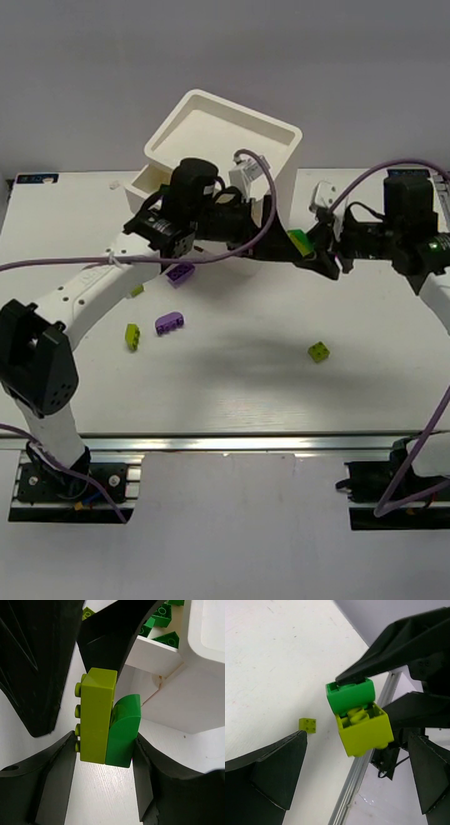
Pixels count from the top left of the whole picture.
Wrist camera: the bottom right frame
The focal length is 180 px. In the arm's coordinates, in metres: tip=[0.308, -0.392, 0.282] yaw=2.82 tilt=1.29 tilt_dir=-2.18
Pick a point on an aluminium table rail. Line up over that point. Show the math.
Aluminium table rail: at (357, 773)
Going straight down, the gripper lands at: (258, 752)
Offset right in the picture: about 0.249 m
Offset up in the picture: about -0.040 m
Picture right, in the arm's axes = (cos(yaw), sin(yaw)) = (cos(2.82), sin(2.82)) = (-0.949, 0.316)
Picture up, in the arm's axes = (-sin(yaw), cos(yaw)) = (-0.316, -0.949)
Move = offset right * picture right + offset up * picture up = 0.249 * (-0.949, 0.316) + (-0.040) * (-0.316, -0.949) = (-0.224, 0.117) m
New position = tip + move = (0.308, -0.392) + (-0.224, 0.117) = (0.084, -0.275) m
Distance to move = sqrt((-0.224)^2 + 0.117^2) = 0.253 m
Lined up before the move (within 0.02 m)? 0.253 >= 0.02, so no
